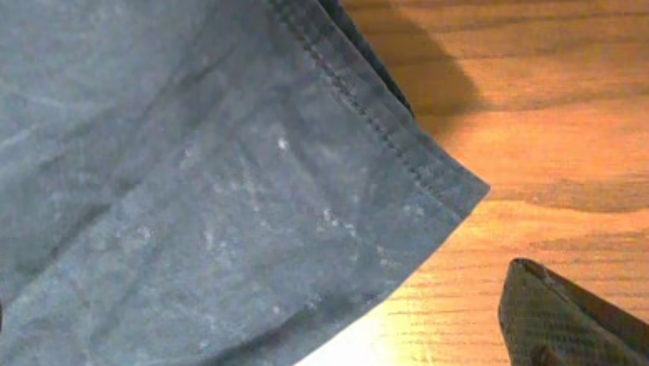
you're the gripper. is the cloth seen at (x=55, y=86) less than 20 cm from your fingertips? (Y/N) Y.
